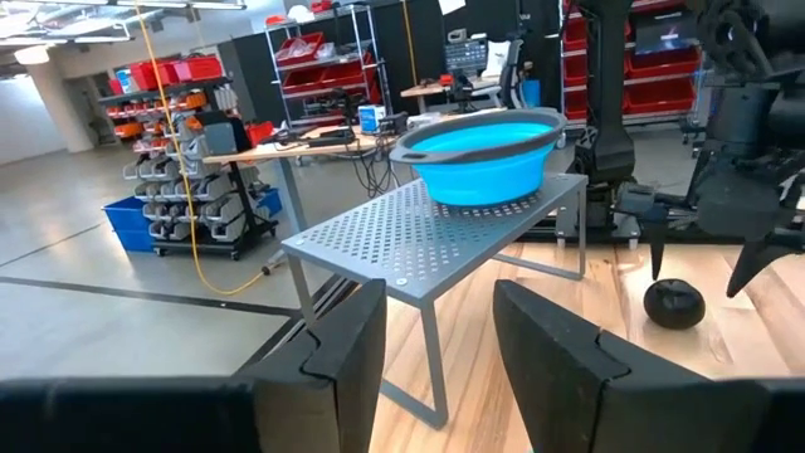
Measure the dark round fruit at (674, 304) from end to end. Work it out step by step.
True size: about 5.5 cm
Edge pixels: (674, 279), (674, 329)
Apparent size = 329 - 279 = 50 px
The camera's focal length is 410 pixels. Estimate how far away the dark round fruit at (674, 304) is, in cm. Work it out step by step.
Depth = focal length * true size / apparent size = 410 * 5.5 / 50 = 45.1 cm
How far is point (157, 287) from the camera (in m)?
2.720
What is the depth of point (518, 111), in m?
0.546
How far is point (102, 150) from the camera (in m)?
5.334
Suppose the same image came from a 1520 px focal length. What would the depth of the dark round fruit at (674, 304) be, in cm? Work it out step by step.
Depth = focal length * true size / apparent size = 1520 * 5.5 / 50 = 167.2 cm
